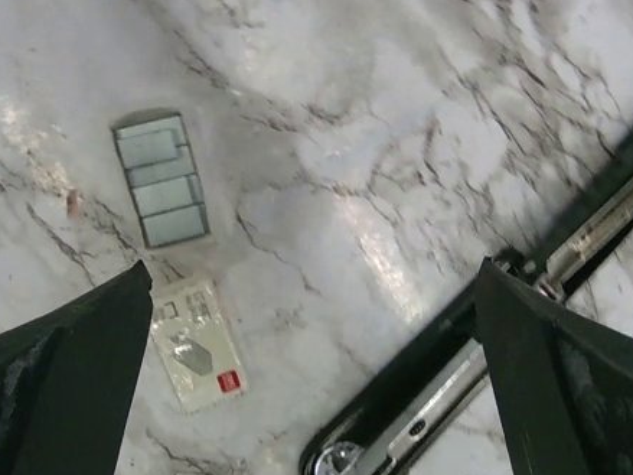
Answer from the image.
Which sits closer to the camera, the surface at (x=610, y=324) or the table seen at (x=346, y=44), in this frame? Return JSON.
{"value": "table seen at (x=346, y=44)"}
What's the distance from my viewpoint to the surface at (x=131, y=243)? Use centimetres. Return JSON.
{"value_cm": 24.8}
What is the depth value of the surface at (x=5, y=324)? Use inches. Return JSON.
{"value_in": 9.7}
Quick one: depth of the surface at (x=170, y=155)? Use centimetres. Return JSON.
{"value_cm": 23.6}
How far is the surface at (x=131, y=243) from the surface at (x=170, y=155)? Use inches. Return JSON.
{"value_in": 1.7}
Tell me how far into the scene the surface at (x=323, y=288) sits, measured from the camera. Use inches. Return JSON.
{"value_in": 10.4}
